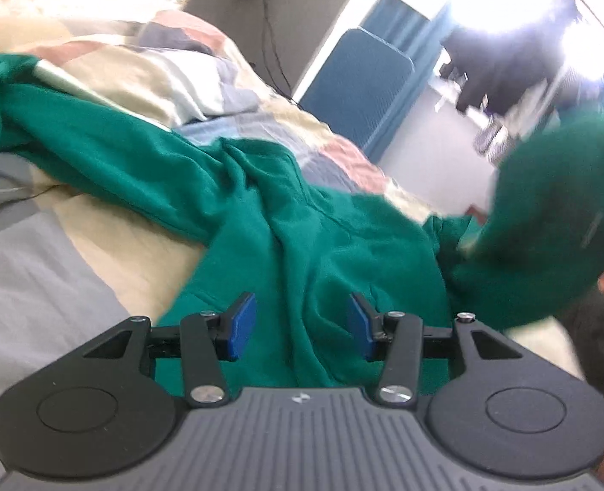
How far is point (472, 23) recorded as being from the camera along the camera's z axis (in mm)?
1225

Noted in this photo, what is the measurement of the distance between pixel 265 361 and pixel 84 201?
22.8cm

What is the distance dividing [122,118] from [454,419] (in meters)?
0.35

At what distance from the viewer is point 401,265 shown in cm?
39.0

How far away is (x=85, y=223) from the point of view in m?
0.25

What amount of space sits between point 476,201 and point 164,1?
2426 mm

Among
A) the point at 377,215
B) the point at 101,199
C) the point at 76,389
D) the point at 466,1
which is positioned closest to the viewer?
the point at 76,389

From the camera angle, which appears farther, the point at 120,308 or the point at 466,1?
the point at 466,1

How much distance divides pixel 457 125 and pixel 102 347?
94.98 inches

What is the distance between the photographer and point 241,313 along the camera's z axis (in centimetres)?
11.5

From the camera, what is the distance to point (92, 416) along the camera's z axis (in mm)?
47

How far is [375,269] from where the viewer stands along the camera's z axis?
0.38 meters

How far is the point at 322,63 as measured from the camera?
1223 mm

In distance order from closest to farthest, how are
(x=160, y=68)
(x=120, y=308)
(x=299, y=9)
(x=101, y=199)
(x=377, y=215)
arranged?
(x=120, y=308) → (x=101, y=199) → (x=160, y=68) → (x=377, y=215) → (x=299, y=9)

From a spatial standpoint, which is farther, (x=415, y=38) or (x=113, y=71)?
(x=415, y=38)

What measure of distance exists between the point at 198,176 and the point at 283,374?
223 mm

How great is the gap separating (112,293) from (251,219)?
15.5 centimetres

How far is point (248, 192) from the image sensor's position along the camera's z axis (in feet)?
1.18

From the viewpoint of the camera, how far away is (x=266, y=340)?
9.61 inches

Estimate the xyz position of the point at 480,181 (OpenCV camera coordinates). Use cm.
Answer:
(138.7, -47.7, 215.3)

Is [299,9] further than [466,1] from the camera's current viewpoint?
No

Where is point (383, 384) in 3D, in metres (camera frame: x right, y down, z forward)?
(0.018, 0.032, 0.066)

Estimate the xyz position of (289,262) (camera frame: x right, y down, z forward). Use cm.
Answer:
(-1.1, 1.5, 29.2)
